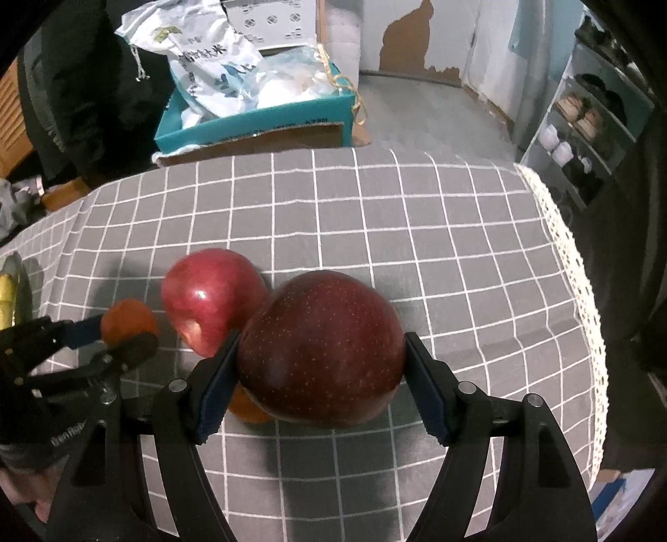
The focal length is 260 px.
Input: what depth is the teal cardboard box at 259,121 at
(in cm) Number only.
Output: 35.4
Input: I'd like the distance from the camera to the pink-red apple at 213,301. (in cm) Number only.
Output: 13.6
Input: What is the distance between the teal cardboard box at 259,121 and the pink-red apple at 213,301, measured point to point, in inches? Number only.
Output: 13.3
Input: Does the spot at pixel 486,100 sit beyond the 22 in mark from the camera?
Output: yes
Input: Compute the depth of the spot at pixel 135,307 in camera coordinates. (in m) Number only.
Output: 0.145
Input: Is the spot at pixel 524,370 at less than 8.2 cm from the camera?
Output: no
